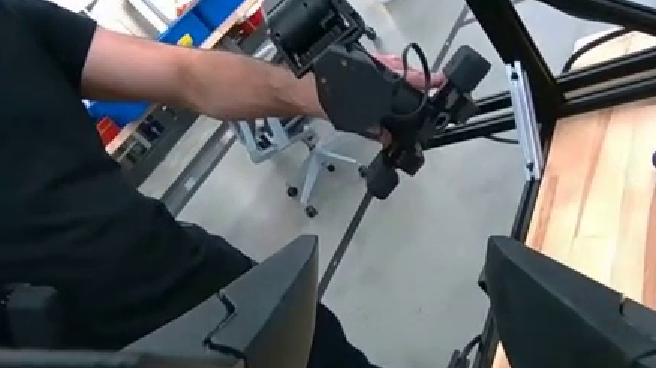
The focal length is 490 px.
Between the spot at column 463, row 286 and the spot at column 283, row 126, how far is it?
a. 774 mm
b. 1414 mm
b

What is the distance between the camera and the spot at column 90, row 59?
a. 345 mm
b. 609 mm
b

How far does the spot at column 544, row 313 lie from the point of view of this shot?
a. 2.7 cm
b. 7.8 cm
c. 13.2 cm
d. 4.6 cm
b

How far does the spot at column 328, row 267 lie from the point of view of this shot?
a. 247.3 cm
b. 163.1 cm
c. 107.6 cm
a

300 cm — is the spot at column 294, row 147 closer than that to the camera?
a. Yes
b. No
b

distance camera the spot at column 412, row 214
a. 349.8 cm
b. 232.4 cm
b

